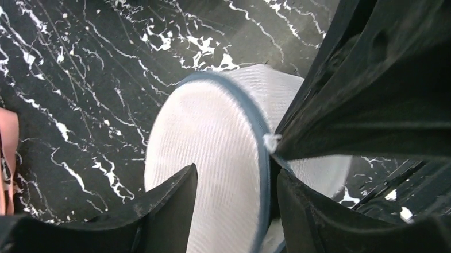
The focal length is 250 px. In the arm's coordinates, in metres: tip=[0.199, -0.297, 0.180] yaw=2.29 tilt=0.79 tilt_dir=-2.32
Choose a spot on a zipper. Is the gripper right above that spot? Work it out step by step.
Zipper: pixel (265, 189)
Where the gripper would land: (235, 171)
Error right in the picture ≈ 0.018 m
Error up in the picture ≈ -0.007 m
Picture right, in the arm's axes = (cos(yaw), sin(yaw)) = (cos(2.29), sin(2.29)) = (-0.659, 0.752)
Picture up, in the arm's axes = (-sin(yaw), cos(yaw)) = (-0.752, -0.659)
Move = error right · picture right + error up · picture up = 0.018 · (-0.659, 0.752) + (-0.007) · (-0.752, -0.659) = (-0.007, 0.018) m
Goal = tip + move = (0.199, -0.297) + (-0.007, 0.018) = (0.192, -0.279) m
Distance to move = √((-0.007)² + 0.018²) = 0.019 m
Lined up (within 0.02 m)? 0.019 < 0.02, so yes
